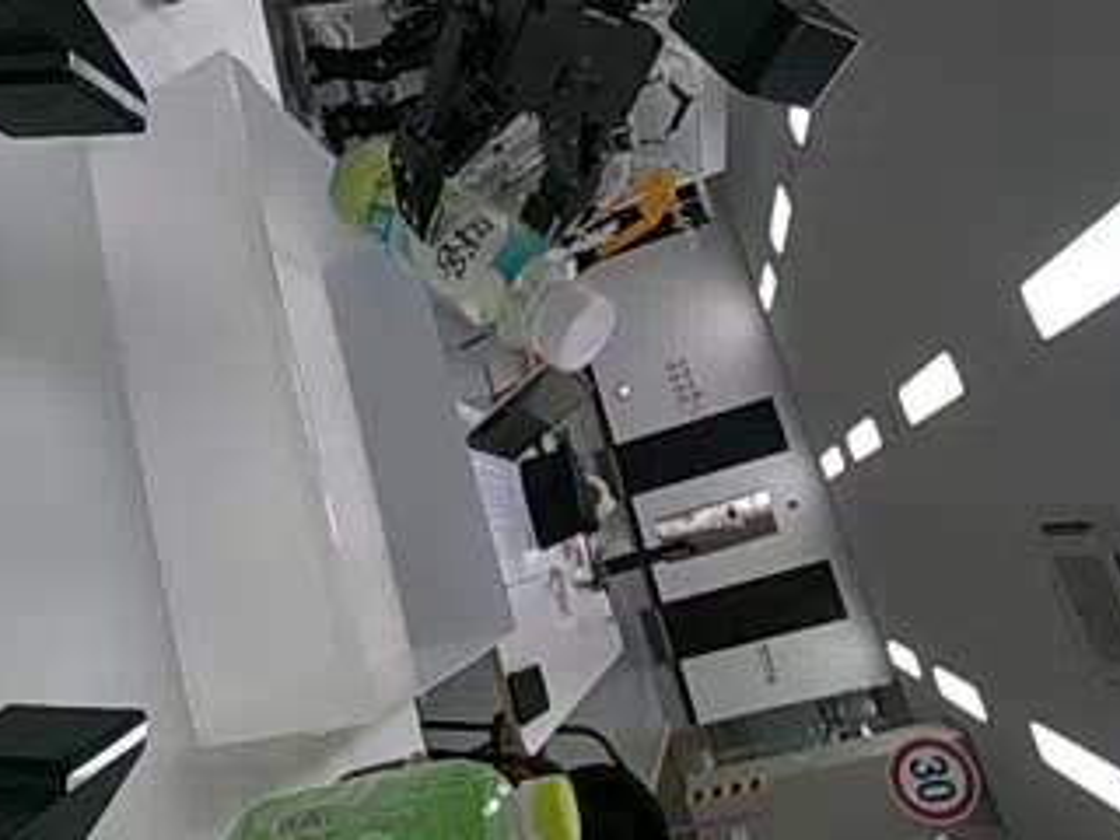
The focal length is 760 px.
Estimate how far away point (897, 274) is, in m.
5.068
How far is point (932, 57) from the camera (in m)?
3.887
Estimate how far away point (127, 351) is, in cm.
36.7
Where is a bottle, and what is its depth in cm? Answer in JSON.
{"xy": [449, 799], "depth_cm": 32.2}
